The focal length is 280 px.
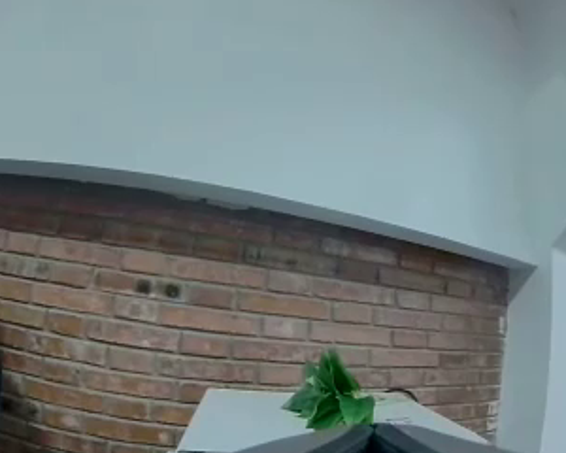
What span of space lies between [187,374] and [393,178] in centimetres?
67.5

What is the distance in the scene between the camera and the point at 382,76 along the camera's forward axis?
30.59 inches

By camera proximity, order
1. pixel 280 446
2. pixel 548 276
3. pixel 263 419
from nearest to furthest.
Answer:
pixel 280 446 < pixel 263 419 < pixel 548 276

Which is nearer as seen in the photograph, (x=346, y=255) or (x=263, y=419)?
(x=263, y=419)

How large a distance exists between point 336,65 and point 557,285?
3.090 feet

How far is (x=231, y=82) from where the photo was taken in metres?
0.697

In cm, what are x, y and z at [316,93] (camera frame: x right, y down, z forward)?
(7.0, -33.9, 71.9)

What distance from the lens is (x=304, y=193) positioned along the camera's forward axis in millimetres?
630

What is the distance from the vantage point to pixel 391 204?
65.1 cm

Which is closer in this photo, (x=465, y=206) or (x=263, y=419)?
(x=263, y=419)

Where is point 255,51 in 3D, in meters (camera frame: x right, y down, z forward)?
(-0.090, -0.454, 0.738)

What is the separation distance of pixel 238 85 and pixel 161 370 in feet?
2.219

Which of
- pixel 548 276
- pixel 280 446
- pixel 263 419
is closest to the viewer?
pixel 280 446

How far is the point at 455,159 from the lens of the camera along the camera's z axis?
72.8 centimetres

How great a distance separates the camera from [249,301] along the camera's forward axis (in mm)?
679

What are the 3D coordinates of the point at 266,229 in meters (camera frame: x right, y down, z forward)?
(-0.040, 0.007, 0.734)

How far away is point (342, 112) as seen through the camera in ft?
2.337

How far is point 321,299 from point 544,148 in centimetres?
94.1

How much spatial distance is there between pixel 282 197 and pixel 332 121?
0.796ft

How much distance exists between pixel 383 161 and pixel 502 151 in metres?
0.496

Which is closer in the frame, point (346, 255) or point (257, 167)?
point (257, 167)

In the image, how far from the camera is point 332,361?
0.384 m

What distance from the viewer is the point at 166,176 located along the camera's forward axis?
61.0 centimetres
